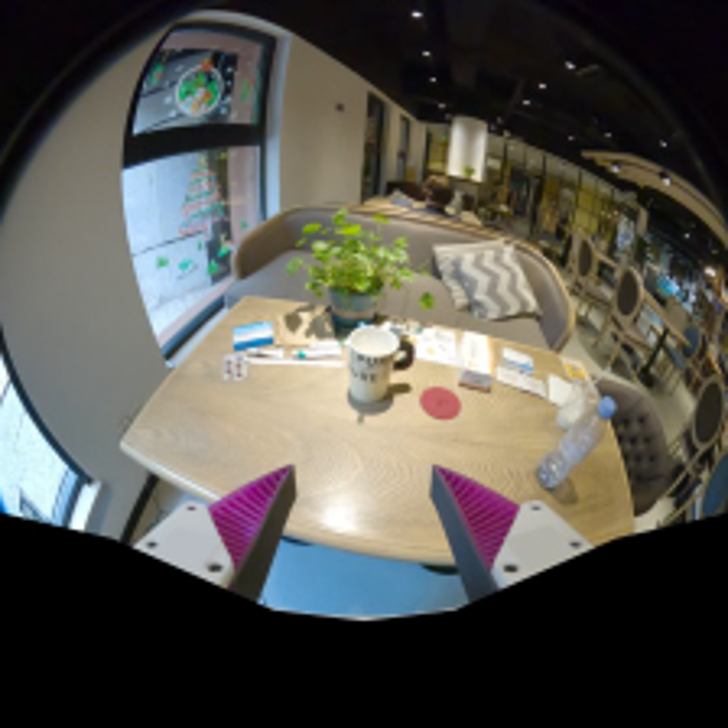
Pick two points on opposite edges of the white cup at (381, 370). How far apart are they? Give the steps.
True size: about 13.4 cm
Edges: (381, 329), (381, 398)
Size in the image = 398 - 329 = 69 px
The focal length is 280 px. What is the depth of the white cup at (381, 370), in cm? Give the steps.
Distance from the camera = focal length * true size / size in the image = 280 * 13.4 / 69 = 54.4 cm
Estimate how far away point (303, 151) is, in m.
1.710
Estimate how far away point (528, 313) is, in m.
1.326
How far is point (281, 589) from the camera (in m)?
0.742
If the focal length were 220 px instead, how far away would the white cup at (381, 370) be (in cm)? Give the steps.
Distance from the camera = focal length * true size / size in the image = 220 * 13.4 / 69 = 42.7 cm
